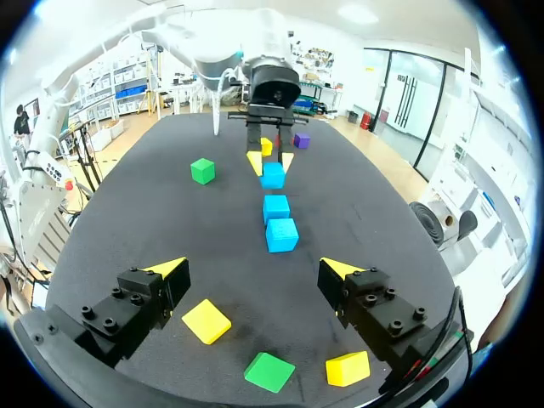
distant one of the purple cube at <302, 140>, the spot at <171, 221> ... The purple cube at <302, 140>
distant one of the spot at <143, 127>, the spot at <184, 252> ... The spot at <143, 127>
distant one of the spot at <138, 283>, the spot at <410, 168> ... The spot at <410, 168>
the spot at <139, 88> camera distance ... 2.95 meters
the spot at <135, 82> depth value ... 2.91 meters
